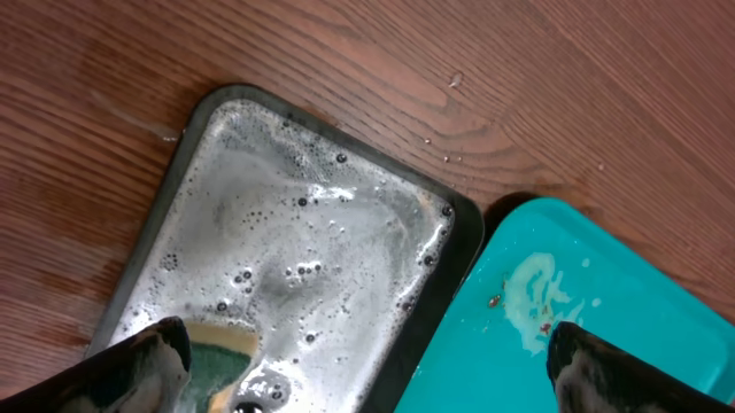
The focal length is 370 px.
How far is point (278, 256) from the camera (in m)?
0.239
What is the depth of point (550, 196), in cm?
30.7
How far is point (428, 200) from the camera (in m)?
0.260
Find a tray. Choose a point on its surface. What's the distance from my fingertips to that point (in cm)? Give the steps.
Where the fingertips would meet: pixel (364, 339), depth ~ 9.5 cm
Tray: pixel (307, 247), depth ~ 24.4 cm
Forward = object depth - fingertip depth = 24.4 - 9.5 = 14.9 cm
Right of the fingertips ~ -3.9 cm
Down from the fingertips ~ -0.8 cm
Distance = sqrt(forward**2 + right**2 + down**2) = sqrt(14.9**2 + (-3.9)**2 + (-0.8)**2) = 15.4 cm
